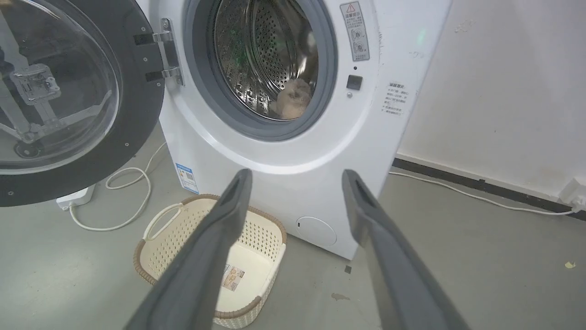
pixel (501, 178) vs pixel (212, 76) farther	Pixel (501, 178).
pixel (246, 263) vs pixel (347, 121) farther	Pixel (246, 263).
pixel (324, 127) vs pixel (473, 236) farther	Pixel (473, 236).
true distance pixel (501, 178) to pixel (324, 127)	84.1 centimeters.
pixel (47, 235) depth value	65.2 centimeters.
